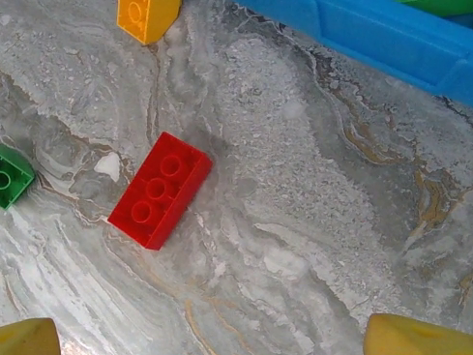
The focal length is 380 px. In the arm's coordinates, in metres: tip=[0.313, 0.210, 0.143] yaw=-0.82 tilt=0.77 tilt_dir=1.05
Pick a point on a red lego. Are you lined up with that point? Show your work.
Red lego: pixel (173, 171)
Spot straight below the gripper: (274, 316)
Error right in the image ≈ -0.052 m
Error up in the image ≈ 0.084 m
Image right, in the arm's axes = (cos(yaw), sin(yaw)) = (cos(-0.82), sin(-0.82)) = (0.682, -0.731)
Image up, in the arm's axes = (-sin(yaw), cos(yaw)) = (0.731, 0.682)
Move = error right × image right + error up × image up = -0.052 × (0.682, -0.731) + 0.084 × (0.731, 0.682) = (0.026, 0.095) m
Target = tip + move = (0.313, 0.210) + (0.026, 0.095) = (0.339, 0.305) m
Distance to move = √(0.026² + 0.095²) = 0.098 m
Lined up (within 0.02 m)? 0.098 ≥ 0.02, so no
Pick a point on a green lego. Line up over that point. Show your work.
Green lego: pixel (4, 176)
Spot straight below the gripper: (274, 316)
Error right in the image ≈ -0.180 m
Error up in the image ≈ 0.096 m
Image right, in the arm's axes = (cos(yaw), sin(yaw)) = (cos(-0.82), sin(-0.82)) = (0.682, -0.731)
Image up, in the arm's axes = (-sin(yaw), cos(yaw)) = (0.731, 0.682)
Move = error right × image right + error up × image up = -0.180 × (0.682, -0.731) + 0.096 × (0.731, 0.682) = (-0.053, 0.197) m
Target = tip + move = (0.313, 0.210) + (-0.053, 0.197) = (0.260, 0.407) m
Distance to move = √((-0.053)² + 0.197²) = 0.204 m
Lined up before the move (within 0.02 m)? 0.204 ≥ 0.02, so no
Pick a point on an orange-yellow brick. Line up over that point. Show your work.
Orange-yellow brick: pixel (147, 10)
Spot straight below the gripper: (274, 316)
Error right in the image ≈ -0.066 m
Error up in the image ≈ 0.194 m
Image right, in the arm's axes = (cos(yaw), sin(yaw)) = (cos(-0.82), sin(-0.82)) = (0.682, -0.731)
Image up, in the arm's axes = (-sin(yaw), cos(yaw)) = (0.731, 0.682)
Move = error right × image right + error up × image up = -0.066 × (0.682, -0.731) + 0.194 × (0.731, 0.682) = (0.097, 0.181) m
Target = tip + move = (0.313, 0.210) + (0.097, 0.181) = (0.410, 0.391) m
Distance to move = √(0.097² + 0.181²) = 0.205 m
Lined up before the move (within 0.02 m)? 0.205 ≥ 0.02, so no
